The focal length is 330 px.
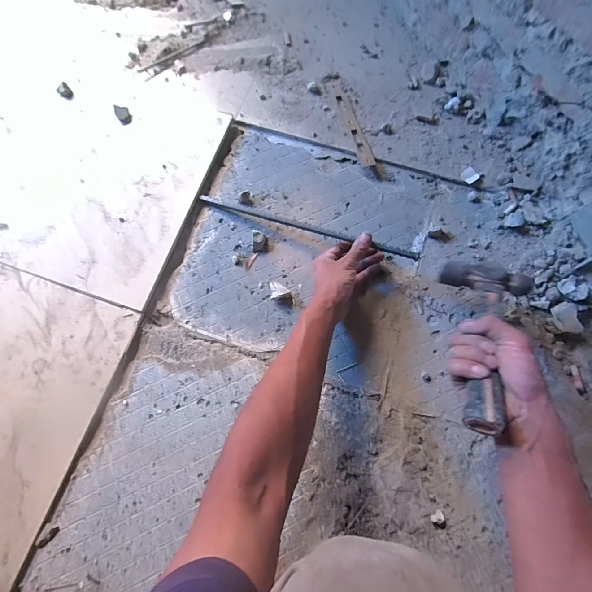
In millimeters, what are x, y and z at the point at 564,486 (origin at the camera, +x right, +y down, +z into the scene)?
(238, 169, 292)

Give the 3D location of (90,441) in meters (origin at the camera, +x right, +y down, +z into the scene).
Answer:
(-0.299, 0.212, 0.480)

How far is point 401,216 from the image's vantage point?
0.57 meters

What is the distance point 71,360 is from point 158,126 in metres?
0.43

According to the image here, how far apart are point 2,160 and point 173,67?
1.179 feet

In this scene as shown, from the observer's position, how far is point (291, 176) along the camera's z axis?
1.955 ft

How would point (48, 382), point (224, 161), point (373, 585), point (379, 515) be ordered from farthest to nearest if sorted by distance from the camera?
point (224, 161)
point (48, 382)
point (379, 515)
point (373, 585)

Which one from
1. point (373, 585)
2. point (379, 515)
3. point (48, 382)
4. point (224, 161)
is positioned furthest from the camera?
point (224, 161)

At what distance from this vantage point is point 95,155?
601 millimetres

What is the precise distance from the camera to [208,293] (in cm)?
54.1

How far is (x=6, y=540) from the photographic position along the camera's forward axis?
442 mm

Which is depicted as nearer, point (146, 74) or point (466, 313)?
point (466, 313)

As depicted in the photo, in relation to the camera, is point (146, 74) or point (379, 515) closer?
point (379, 515)

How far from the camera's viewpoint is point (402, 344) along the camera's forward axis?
0.51m

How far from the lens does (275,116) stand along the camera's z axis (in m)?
0.62

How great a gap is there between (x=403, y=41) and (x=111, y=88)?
0.58 m

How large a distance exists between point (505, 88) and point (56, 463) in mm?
918

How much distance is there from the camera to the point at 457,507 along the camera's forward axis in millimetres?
451

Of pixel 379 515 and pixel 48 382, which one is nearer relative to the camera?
pixel 379 515

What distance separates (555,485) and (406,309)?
28.1 centimetres

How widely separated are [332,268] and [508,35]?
0.47 meters

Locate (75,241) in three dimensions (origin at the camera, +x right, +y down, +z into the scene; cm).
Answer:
(-37.1, -9.2, 55.5)

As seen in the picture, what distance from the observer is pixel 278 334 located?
1.716 feet
